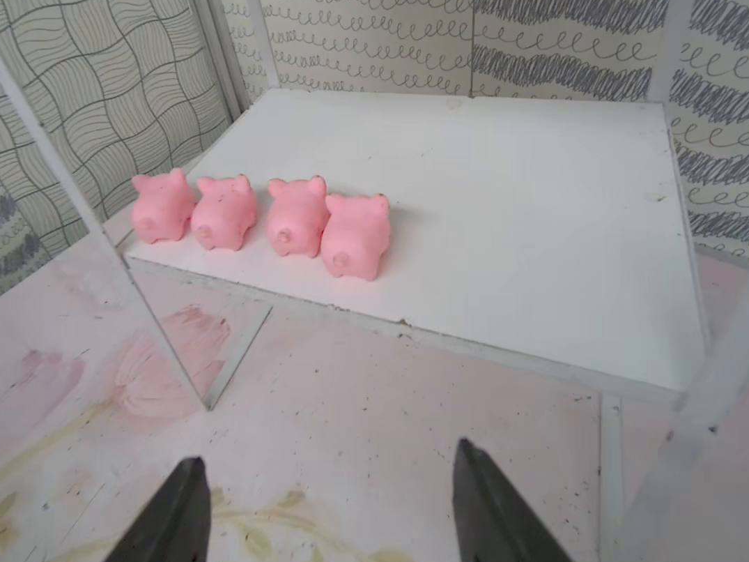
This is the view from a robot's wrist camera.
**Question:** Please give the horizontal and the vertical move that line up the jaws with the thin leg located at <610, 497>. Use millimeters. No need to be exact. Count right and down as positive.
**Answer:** 171, 184

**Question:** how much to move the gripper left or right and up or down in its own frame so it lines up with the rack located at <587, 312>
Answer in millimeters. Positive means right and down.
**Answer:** 105, 32

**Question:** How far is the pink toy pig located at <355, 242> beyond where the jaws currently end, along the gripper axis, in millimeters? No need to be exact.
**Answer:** 122

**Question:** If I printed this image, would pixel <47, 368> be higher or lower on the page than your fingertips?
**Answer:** higher

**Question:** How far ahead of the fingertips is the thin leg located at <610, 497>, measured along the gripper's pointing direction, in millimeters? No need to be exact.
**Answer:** 121

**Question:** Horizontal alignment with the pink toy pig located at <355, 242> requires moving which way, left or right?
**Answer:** right

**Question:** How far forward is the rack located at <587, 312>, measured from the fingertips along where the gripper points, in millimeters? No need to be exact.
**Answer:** 93

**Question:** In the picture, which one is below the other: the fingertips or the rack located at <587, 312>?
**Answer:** the fingertips

